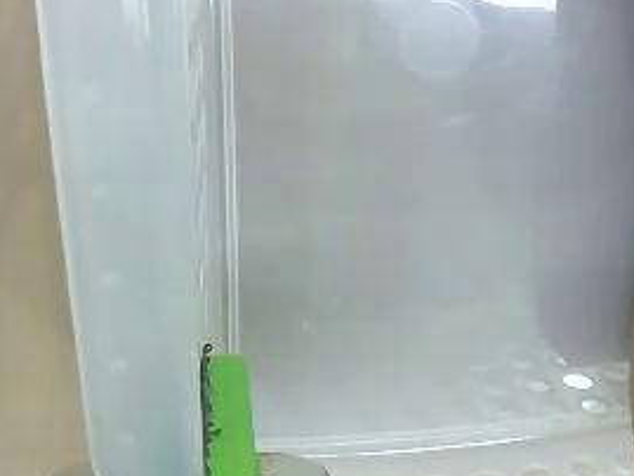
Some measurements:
* **true distance pixel (241, 222) to pixel (573, 107) (centimetres):** 7
* **nearest pick (pixel (126, 312), pixel (470, 338)):** pixel (126, 312)
* **dist pixel (349, 1) to pixel (126, 312) (centimetres):** 9
* **pixel (232, 144) camera range (centimetres):** 16
* **pixel (241, 222) distance to camera (centimetres):** 17
